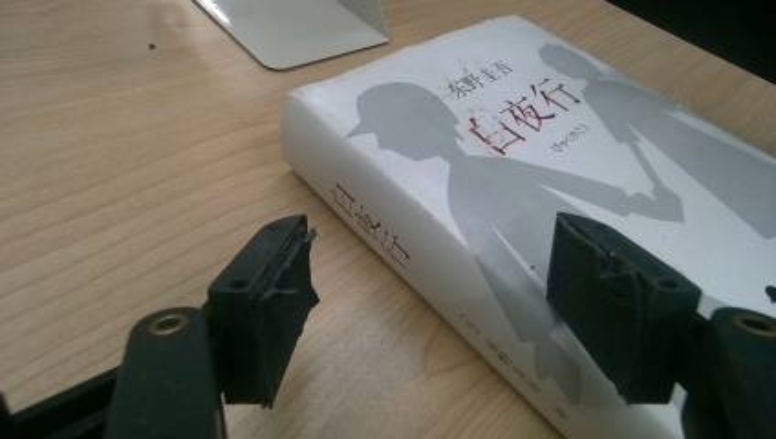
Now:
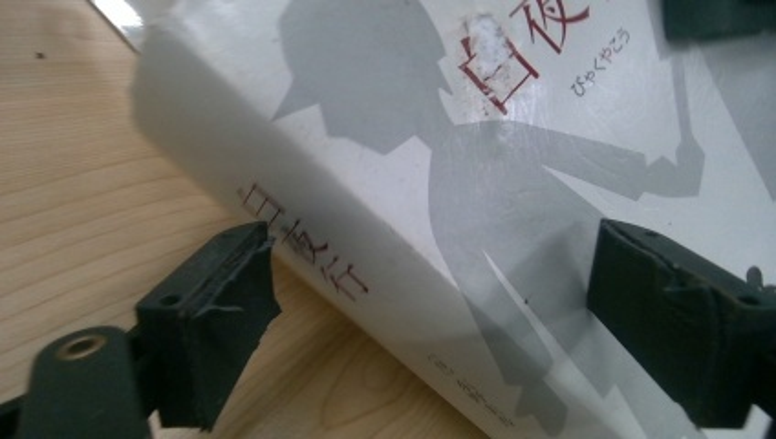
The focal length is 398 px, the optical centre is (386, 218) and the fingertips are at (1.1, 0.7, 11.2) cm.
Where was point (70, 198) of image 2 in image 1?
[186, 168]
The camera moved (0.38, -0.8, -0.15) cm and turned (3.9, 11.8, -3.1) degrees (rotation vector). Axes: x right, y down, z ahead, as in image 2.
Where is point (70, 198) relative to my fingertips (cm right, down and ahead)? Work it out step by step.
Match in image 1: (186, 168)
Lens distortion: small
With the camera's turn undone = (186, 168) rotated by (-3.9, -11.8, 3.1) degrees = (75, 176)
Shift in y = 176 - 198 = -22 px
Pixels from centre = 176 - 218 = -42 px
Depth = (focal length * move down - pixels from centre * move ahead) / shift = (398 * (-0.8) - (-42) * (-0.15)) / (-22) = (-318.4 - 6.3) / (-22) = -324.7 / (-22) = 14.8 cm
Right of the camera = (x - centre x) * depth / focal length = (70 - 386) * 14.8 / 398 = -11.8 cm
Down from the camera = (y - centre y) * depth / focal length = (198 - 218) * 14.8 / 398 = -0.7 cm
From the fingertips = (right, down, depth) - fingertips = (-11.8, -0.7, 14.8) - (1.1, 0.7, 11.2) = (-12.9, -1.4, 3.6) cm
Would closing now pinch that exact spot? no
